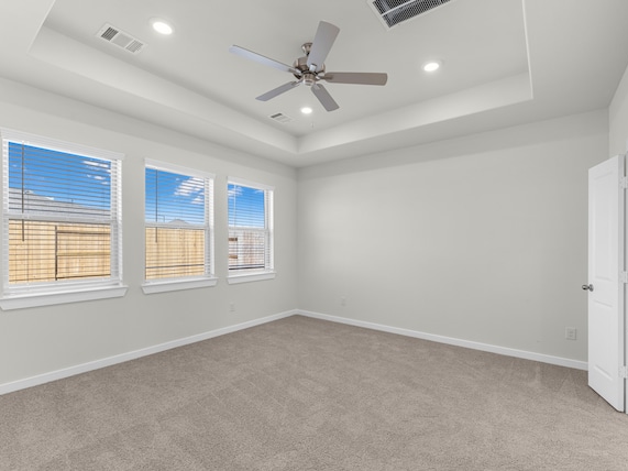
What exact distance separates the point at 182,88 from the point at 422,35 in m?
2.53

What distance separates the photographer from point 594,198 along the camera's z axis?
2811mm

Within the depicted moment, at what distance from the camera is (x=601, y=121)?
3256 millimetres

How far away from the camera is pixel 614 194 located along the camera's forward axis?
8.20 ft

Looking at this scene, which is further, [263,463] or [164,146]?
[164,146]

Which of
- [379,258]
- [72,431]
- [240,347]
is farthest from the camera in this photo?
[379,258]

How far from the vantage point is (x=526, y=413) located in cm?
249

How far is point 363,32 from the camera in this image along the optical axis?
2577 millimetres

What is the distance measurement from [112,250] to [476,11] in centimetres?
413

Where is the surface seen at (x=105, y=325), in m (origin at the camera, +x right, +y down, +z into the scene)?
(-2.23, 0.96, 3.55)

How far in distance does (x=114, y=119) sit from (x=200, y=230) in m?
1.64

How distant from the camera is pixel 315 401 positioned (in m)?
2.74

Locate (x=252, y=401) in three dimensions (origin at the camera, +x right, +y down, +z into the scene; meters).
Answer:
(-0.52, 1.40, 2.74)

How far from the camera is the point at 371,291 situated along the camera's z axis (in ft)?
16.5

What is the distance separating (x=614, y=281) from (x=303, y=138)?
4.11 meters

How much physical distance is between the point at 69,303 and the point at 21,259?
0.57 metres

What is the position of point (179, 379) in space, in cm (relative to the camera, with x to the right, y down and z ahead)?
(-130, 140, 320)

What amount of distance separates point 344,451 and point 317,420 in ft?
1.31

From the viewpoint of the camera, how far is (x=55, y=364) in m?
3.20

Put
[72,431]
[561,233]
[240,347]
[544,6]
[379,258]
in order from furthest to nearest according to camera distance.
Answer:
1. [379,258]
2. [240,347]
3. [561,233]
4. [72,431]
5. [544,6]

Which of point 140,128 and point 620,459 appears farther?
point 140,128

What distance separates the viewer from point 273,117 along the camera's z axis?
4367 mm

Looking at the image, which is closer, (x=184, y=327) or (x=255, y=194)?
(x=184, y=327)
